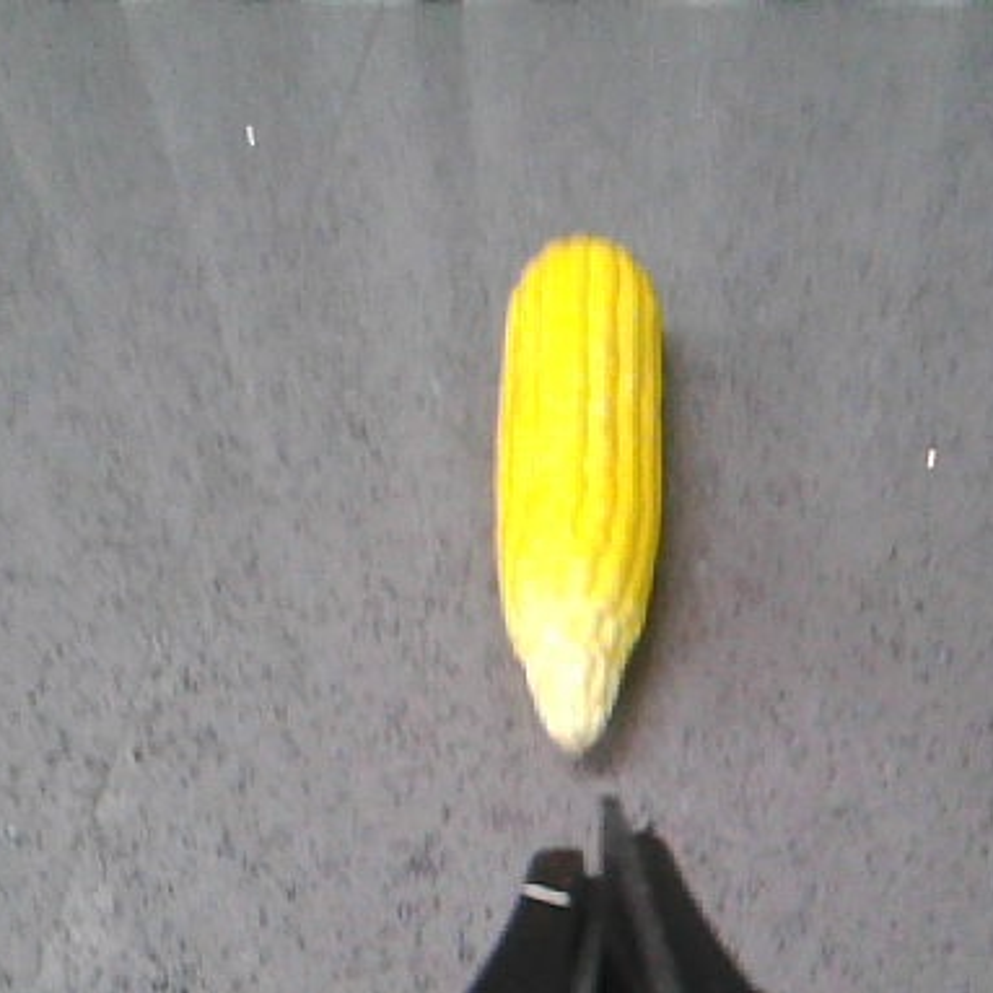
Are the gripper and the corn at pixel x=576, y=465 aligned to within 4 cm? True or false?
true
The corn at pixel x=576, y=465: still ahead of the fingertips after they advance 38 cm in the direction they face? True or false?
false
